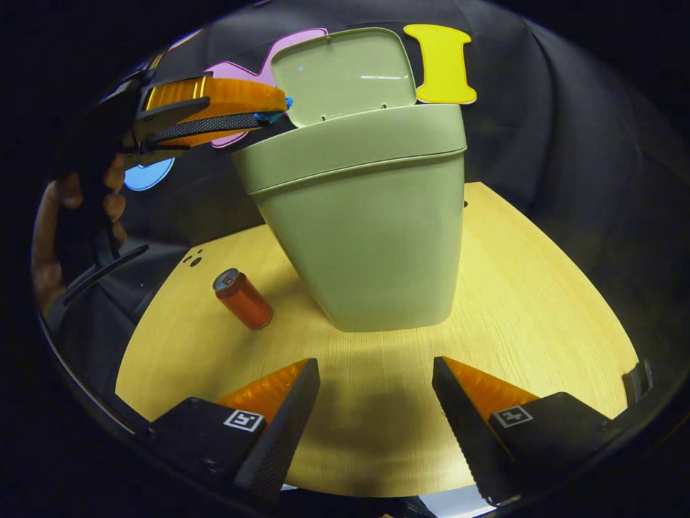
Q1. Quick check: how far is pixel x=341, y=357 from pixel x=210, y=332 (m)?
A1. 0.297 metres.

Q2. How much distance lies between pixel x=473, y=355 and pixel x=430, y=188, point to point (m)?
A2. 0.213 metres.

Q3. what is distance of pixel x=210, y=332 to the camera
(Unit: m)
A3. 0.390 metres.

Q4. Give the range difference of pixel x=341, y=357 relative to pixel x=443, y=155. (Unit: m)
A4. 0.150 metres.

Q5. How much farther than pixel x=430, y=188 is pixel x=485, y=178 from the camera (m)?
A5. 0.371 metres.

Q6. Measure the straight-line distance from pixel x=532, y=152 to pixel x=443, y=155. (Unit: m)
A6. 0.601 metres.

